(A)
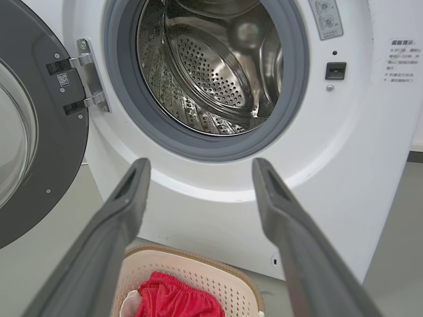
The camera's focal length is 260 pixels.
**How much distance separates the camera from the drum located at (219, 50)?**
about 74.9 cm

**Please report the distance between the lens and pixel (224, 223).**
about 55.1 cm

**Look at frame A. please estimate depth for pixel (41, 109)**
about 41.6 cm

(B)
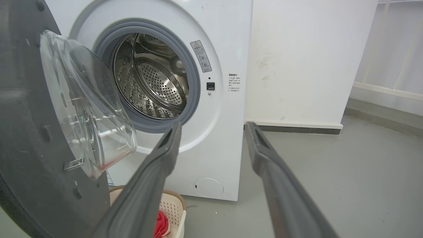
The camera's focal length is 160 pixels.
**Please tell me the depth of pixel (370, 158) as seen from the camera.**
about 84.8 cm

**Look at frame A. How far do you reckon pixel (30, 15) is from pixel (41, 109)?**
about 14.5 cm

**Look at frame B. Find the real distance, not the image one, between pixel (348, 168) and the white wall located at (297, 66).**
about 59.5 cm

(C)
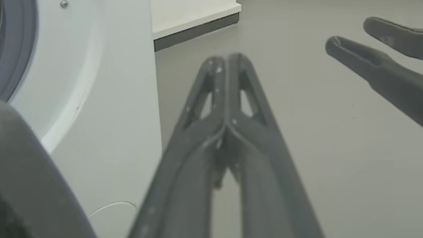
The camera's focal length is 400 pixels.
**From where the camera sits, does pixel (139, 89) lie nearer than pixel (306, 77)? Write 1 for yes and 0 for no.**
1

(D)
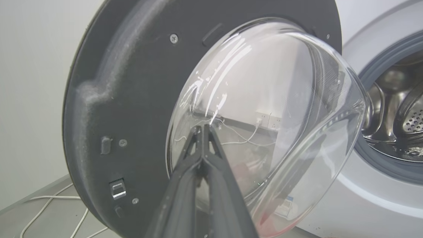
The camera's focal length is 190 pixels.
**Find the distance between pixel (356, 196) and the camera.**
about 48.5 cm

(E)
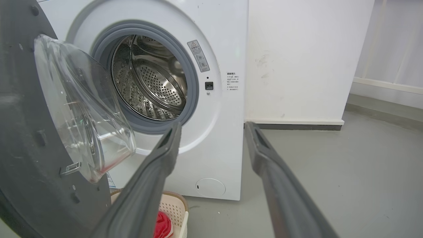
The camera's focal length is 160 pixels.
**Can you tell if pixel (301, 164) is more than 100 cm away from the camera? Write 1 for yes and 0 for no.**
0

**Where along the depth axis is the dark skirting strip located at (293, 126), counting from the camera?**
about 109.0 cm

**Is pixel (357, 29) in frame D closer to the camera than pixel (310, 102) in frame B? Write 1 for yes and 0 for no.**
1

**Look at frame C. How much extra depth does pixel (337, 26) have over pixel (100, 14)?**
about 91.3 cm

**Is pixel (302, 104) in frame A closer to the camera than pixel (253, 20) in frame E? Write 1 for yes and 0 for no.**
1

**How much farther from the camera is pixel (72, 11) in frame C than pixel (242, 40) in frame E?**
7.9 cm

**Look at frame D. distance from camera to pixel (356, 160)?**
about 47.2 cm

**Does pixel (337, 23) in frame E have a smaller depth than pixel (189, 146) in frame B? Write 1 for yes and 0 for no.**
0

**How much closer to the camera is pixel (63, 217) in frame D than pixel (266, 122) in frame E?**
40.7 cm

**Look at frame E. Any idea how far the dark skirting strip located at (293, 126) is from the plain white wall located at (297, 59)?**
about 43.4 cm

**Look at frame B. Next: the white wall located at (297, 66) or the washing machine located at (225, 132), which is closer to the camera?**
the washing machine

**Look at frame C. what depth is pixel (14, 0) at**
about 41.3 cm

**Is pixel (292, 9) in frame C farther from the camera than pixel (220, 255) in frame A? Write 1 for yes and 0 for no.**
1

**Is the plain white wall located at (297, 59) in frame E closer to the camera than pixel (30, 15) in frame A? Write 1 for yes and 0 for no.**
0

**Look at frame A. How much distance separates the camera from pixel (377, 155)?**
about 35.8 cm

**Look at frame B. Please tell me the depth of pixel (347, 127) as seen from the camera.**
about 113.7 cm

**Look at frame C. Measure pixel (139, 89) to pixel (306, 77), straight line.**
about 70.5 cm

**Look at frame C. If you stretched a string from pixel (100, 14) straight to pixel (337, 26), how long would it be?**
about 111.0 cm

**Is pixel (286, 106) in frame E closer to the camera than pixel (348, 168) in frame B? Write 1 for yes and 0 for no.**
0

